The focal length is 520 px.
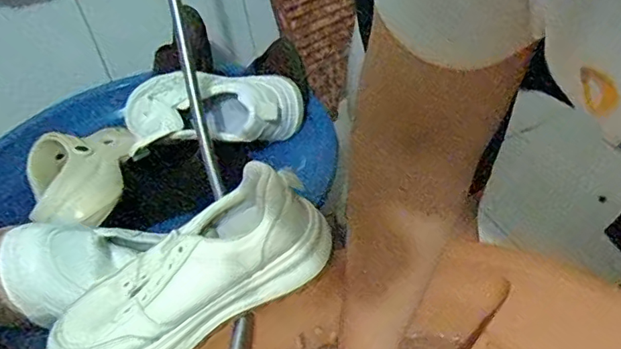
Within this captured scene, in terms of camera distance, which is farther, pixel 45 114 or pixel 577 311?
pixel 45 114

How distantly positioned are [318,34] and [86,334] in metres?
0.601

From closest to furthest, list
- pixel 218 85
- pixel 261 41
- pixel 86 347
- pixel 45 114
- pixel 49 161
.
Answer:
pixel 86 347
pixel 218 85
pixel 49 161
pixel 45 114
pixel 261 41

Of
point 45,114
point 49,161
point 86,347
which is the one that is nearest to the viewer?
point 86,347

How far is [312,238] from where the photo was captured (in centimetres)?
43.7

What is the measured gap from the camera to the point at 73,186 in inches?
24.47

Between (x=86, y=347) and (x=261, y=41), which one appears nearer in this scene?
(x=86, y=347)

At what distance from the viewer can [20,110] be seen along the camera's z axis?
1.132 m

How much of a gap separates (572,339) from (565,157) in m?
0.156

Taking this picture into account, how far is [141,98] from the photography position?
708mm

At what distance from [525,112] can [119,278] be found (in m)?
0.381

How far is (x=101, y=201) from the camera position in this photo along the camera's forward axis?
0.630m

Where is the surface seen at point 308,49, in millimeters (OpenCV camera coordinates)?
(-1, -204, 868)

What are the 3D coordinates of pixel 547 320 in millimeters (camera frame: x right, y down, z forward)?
(205, 126, 435)

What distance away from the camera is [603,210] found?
0.436 metres

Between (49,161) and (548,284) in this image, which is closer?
(548,284)

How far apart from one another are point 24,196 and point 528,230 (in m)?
0.695

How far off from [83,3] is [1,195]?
1.055ft

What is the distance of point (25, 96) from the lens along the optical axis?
1.091 m

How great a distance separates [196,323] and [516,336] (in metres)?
0.272

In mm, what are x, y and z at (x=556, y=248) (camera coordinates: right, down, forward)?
(218, 65, 447)

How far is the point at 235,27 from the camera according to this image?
0.975m

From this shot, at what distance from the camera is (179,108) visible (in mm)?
653
